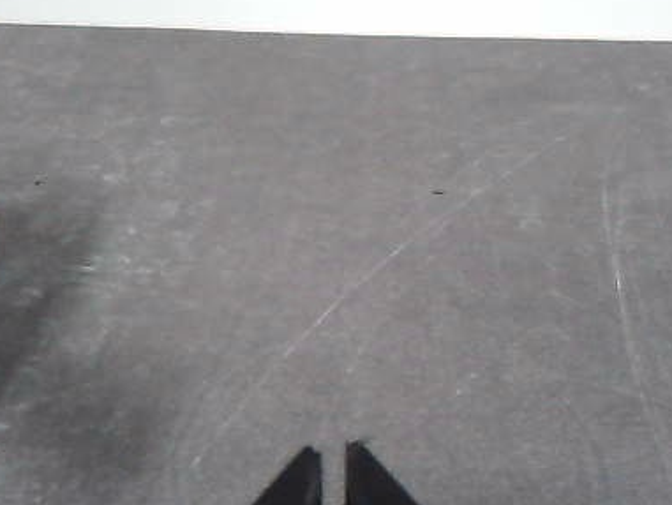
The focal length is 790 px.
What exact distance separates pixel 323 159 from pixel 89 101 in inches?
6.96

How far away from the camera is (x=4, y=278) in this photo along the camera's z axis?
0.362 m

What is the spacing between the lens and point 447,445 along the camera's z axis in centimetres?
28.6

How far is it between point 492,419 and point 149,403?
0.426 feet

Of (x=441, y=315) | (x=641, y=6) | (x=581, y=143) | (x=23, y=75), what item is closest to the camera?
(x=441, y=315)

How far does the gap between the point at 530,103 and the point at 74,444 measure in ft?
1.341

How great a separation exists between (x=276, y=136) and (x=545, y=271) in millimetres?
201

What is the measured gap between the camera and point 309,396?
12.00 inches

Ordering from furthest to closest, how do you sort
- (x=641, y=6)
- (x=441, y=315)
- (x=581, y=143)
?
(x=641, y=6) > (x=581, y=143) > (x=441, y=315)

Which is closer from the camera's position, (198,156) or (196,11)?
(198,156)

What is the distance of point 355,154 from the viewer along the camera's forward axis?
490 mm

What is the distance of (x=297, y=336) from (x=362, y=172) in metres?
0.160

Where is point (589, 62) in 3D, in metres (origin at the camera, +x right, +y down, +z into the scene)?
(0.204, -0.152, 0.650)

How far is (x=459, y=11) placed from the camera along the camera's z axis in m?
0.681

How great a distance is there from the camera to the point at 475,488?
26.9 centimetres

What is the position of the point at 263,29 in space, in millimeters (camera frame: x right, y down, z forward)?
(-62, -191, 689)

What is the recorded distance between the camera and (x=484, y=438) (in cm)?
28.9

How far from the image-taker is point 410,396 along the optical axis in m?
0.307

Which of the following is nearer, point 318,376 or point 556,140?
point 318,376

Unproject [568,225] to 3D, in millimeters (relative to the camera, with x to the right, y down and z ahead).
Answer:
(123, -14, 424)

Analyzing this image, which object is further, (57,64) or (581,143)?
(57,64)

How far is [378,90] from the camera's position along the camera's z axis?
0.579 metres

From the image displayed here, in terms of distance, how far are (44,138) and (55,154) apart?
25mm
